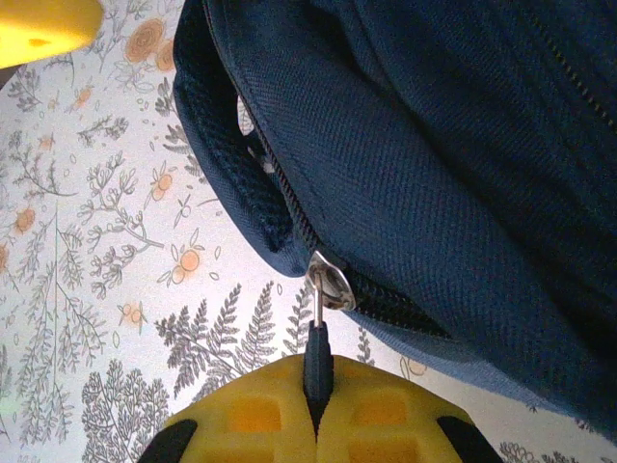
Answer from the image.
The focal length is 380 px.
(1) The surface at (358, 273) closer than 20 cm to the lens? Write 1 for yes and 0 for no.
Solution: 1
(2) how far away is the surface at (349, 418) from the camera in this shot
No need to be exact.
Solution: Roughly 7 cm
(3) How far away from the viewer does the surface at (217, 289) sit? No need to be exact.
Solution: Roughly 19 cm
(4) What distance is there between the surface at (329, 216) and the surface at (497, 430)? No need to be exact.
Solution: Roughly 10 cm
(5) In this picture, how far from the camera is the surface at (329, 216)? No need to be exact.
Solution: Roughly 8 cm
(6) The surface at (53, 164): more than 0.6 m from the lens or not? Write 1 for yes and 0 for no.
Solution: 0
